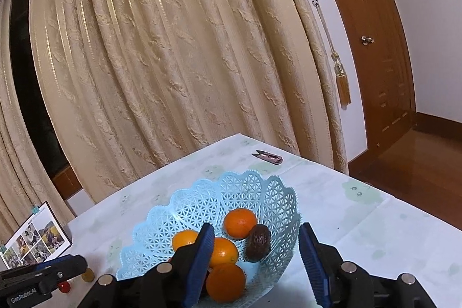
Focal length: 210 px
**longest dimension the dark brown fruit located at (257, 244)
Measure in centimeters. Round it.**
4

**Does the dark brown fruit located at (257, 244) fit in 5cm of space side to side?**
Yes.

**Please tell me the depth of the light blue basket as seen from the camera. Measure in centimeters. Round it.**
30

